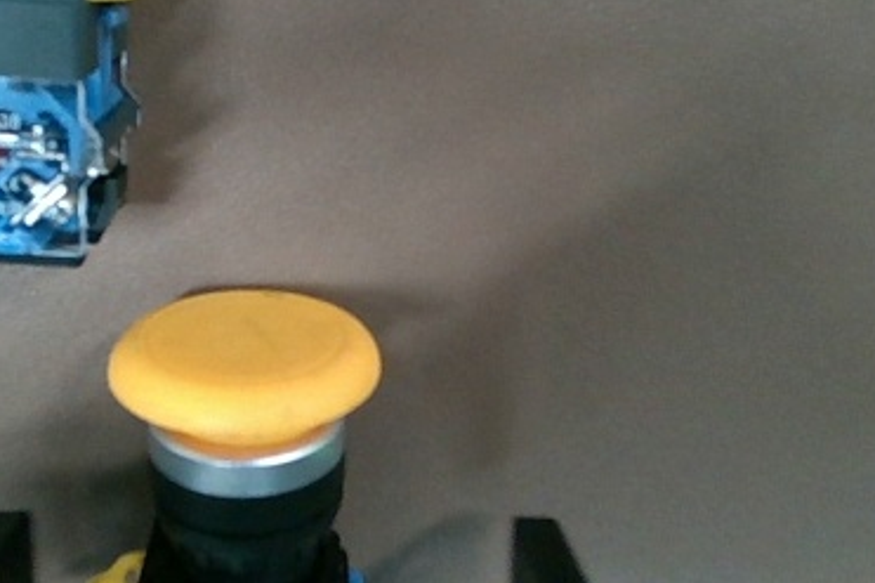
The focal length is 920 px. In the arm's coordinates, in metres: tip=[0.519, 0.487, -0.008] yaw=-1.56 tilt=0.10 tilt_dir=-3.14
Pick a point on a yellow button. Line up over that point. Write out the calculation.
Yellow button: at (241, 515)
Where the gripper would land: (280, 543)
Error right in the image ≈ -0.003 m
Error up in the image ≈ 0.026 m
Image right, in the arm's axes = (cos(yaw), sin(yaw)) = (cos(-1.56), sin(-1.56)) = (0.011, -1.000)
Image up, in the arm's axes = (-sin(yaw), cos(yaw)) = (1.000, 0.011)
Move = error right · image right + error up · image up = -0.003 · (0.011, -1.000) + 0.026 · (1.000, 0.011) = (0.026, 0.003) m
Target = tip + move = (0.519, 0.487) + (0.026, 0.003) = (0.545, 0.490) m
Distance to move = √(0.026² + 0.003²) = 0.026 m
Lined up already (within 0.02 m)? 0.026 ≥ 0.02, so no
